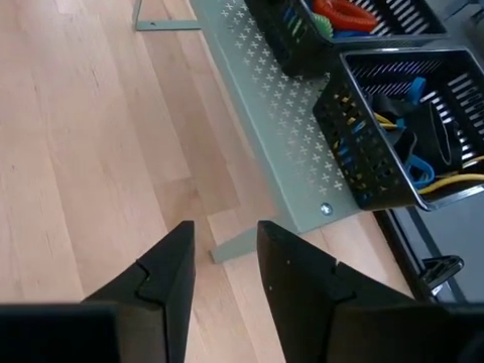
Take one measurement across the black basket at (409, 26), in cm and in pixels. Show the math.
True size ~ 14.1 cm
Opposite edges: (266, 38), (442, 38)
Size in the image = 442 - 266 = 176 px
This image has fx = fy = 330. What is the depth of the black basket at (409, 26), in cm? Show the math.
Distance = focal length * true size / size in the image = 330 * 14.1 / 176 = 26.4 cm
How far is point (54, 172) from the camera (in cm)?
32.4
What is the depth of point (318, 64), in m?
0.240
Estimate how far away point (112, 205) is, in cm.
33.2
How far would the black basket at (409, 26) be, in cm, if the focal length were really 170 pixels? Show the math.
Distance = focal length * true size / size in the image = 170 * 14.1 / 176 = 13.6 cm
